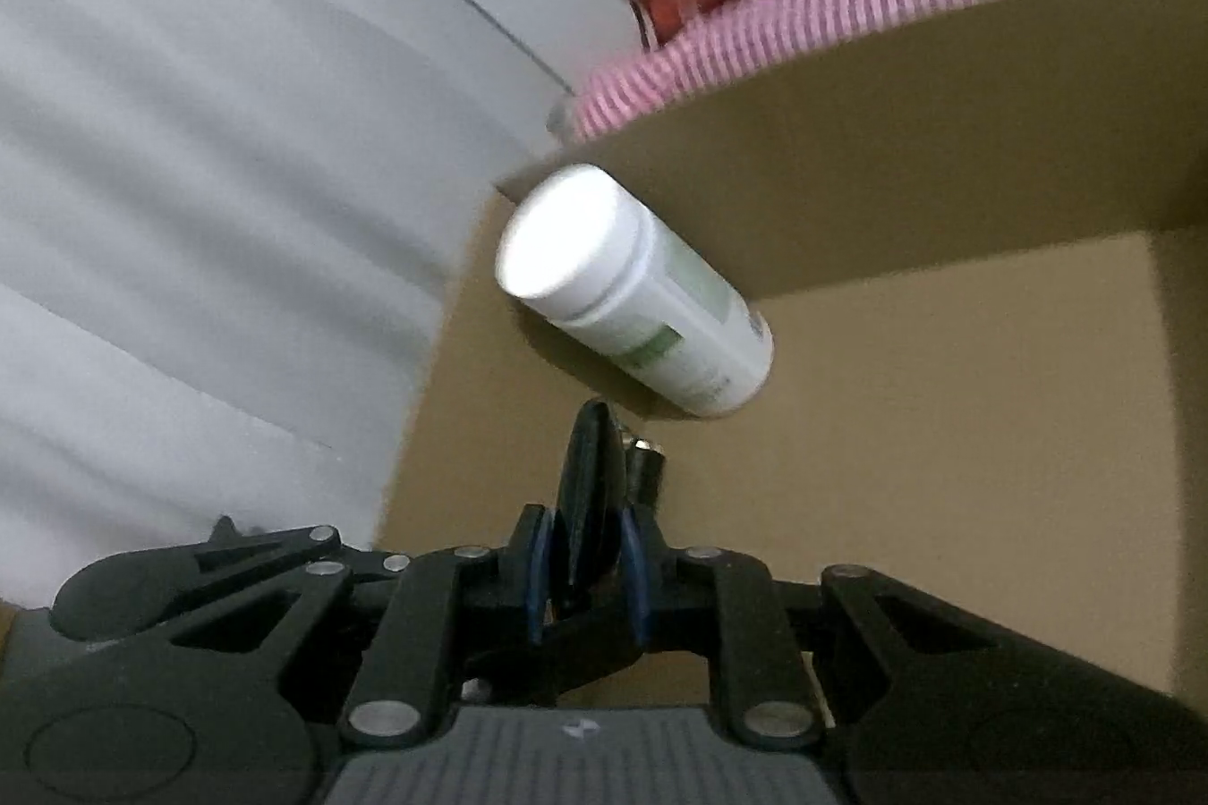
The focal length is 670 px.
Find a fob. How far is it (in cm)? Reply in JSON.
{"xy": [591, 464], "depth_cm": 14.0}
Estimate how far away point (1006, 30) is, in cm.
13.6
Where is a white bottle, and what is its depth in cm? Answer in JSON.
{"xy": [625, 292], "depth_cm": 21.5}
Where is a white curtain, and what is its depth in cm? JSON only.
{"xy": [124, 132], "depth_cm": 79.5}
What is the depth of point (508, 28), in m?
1.283
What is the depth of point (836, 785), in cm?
4.8
